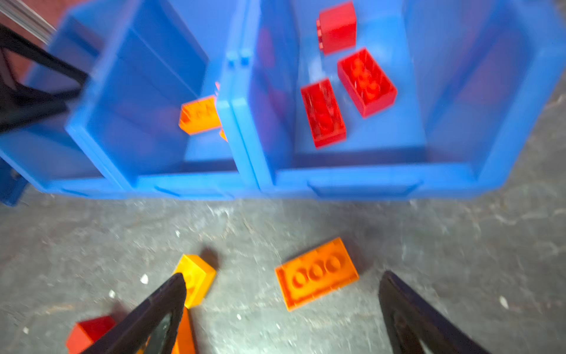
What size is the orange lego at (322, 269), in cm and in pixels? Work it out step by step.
Real span ≈ 6.3 cm
Endpoints: (282, 290), (349, 257)
Apparent span = √((349 - 282)² + (290 - 257)²) = 75 px
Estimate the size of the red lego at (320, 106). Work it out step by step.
Real span ≈ 6.5 cm
Endpoints: (313, 84), (332, 143)
Apparent span = √((332 - 313)² + (143 - 84)²) = 62 px
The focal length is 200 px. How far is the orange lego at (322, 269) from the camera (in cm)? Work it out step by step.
Distance = focal length × real span / apparent span = 200 × 6.3 / 75 = 16.8 cm
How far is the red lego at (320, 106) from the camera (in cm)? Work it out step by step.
Distance = focal length × real span / apparent span = 200 × 6.5 / 62 = 21.0 cm
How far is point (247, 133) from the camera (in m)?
0.131
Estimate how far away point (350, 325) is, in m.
0.158
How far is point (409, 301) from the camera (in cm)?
7.3
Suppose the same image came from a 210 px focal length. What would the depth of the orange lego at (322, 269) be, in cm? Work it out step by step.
Distance = focal length × real span / apparent span = 210 × 6.3 / 75 = 17.6 cm
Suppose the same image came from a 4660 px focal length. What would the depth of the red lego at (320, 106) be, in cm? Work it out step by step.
Distance = focal length × real span / apparent span = 4660 × 6.5 / 62 = 488.5 cm
